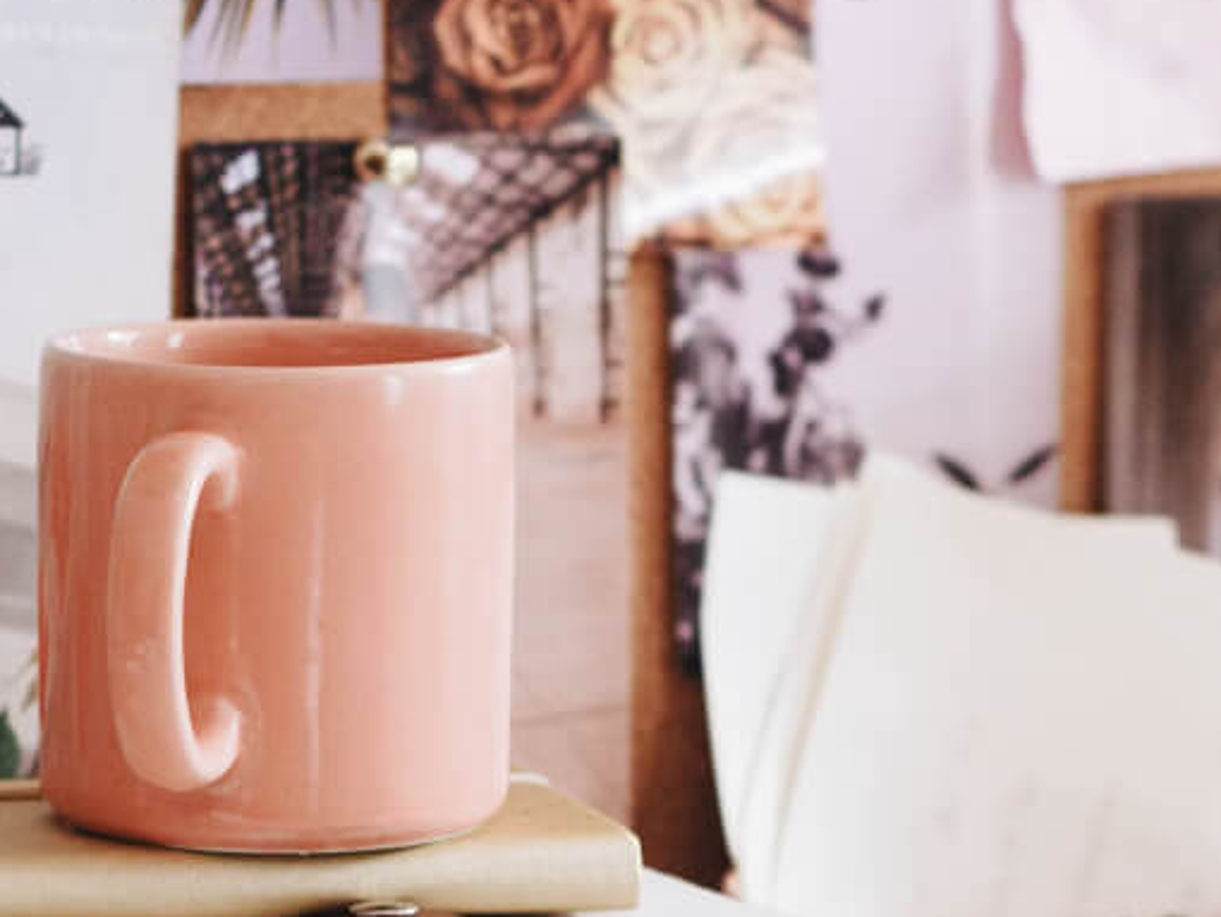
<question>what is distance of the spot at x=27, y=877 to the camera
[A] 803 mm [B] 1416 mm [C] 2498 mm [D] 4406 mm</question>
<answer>[A] 803 mm</answer>
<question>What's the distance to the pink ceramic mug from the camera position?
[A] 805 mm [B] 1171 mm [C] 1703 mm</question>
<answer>[A] 805 mm</answer>
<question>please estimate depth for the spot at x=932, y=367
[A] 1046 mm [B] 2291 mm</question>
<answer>[A] 1046 mm</answer>
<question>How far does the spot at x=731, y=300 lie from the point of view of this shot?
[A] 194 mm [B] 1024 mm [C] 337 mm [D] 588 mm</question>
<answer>[B] 1024 mm</answer>
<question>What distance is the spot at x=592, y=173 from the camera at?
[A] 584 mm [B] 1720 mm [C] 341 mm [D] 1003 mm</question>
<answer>[D] 1003 mm</answer>
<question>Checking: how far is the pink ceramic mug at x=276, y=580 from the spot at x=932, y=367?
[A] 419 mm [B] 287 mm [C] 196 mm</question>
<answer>[B] 287 mm</answer>
